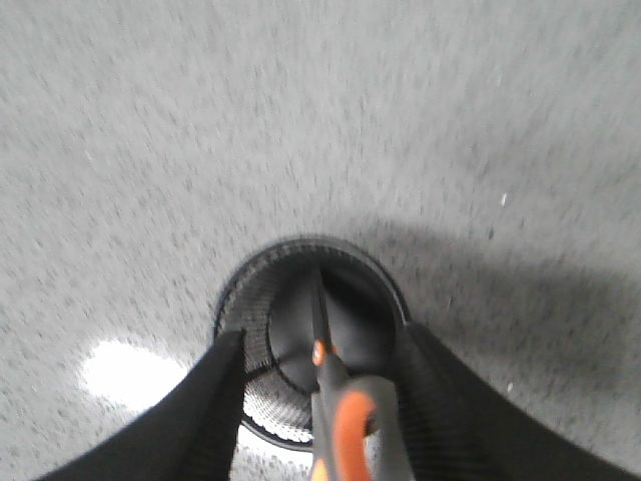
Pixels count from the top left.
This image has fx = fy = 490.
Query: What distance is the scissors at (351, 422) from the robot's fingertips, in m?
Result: 0.015 m
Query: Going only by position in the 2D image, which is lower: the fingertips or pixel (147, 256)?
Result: the fingertips
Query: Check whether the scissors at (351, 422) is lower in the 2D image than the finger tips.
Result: yes
